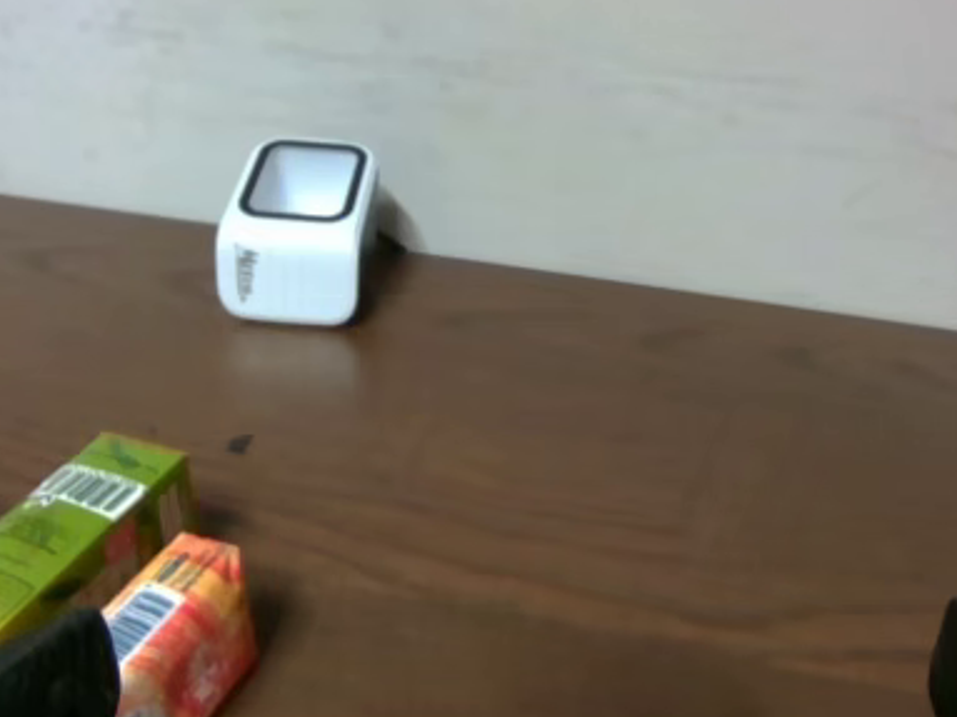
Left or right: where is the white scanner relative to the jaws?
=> left
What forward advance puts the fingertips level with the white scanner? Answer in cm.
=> 40.4
